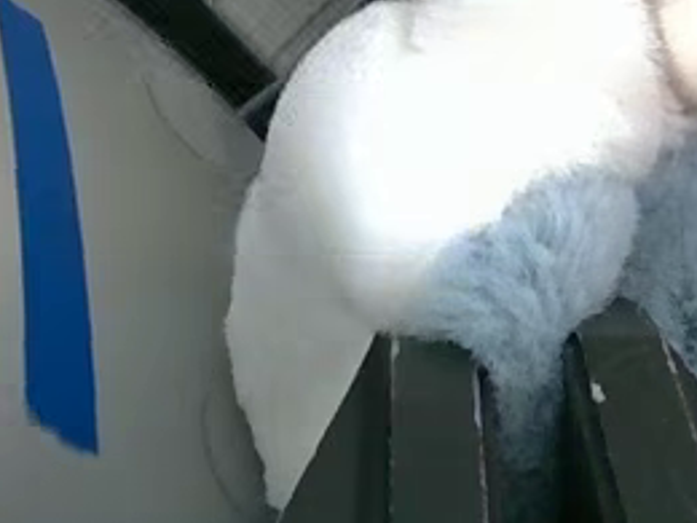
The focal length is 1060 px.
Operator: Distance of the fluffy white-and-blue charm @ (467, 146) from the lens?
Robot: 9.0 centimetres
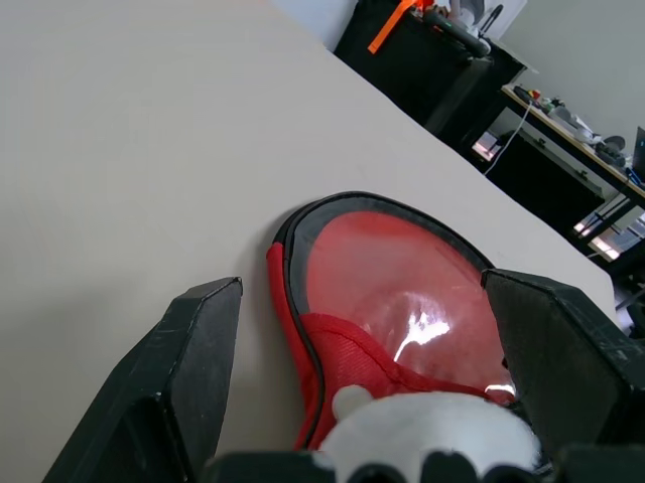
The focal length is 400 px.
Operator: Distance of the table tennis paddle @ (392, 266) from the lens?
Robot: 25.4 centimetres
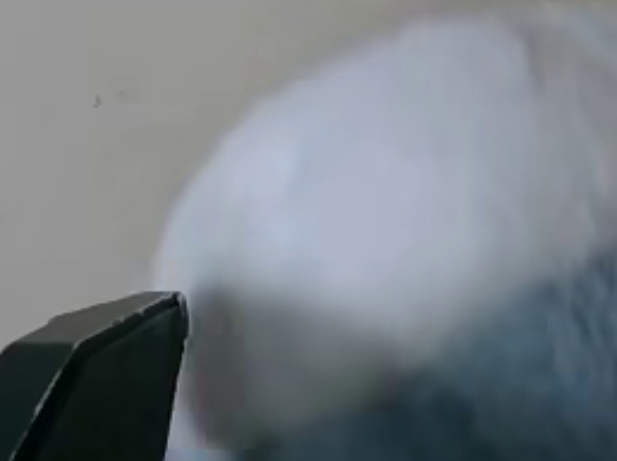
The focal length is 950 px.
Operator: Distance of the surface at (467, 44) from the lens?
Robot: 9.8 centimetres
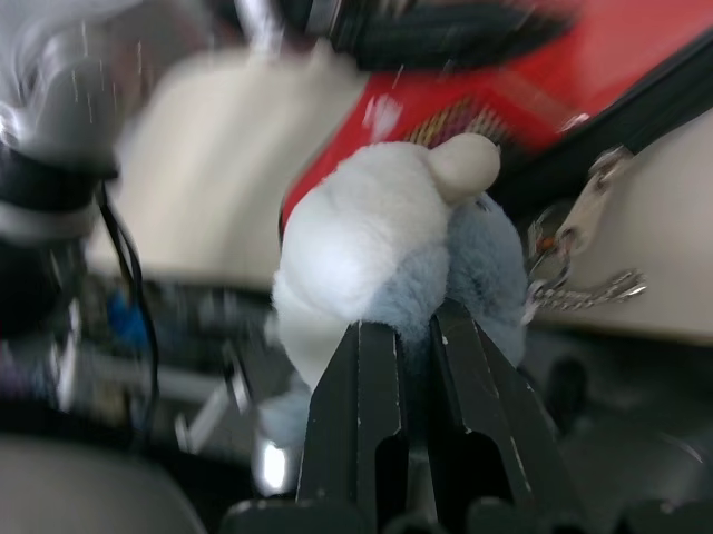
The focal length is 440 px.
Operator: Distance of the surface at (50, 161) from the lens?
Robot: 20.6 centimetres
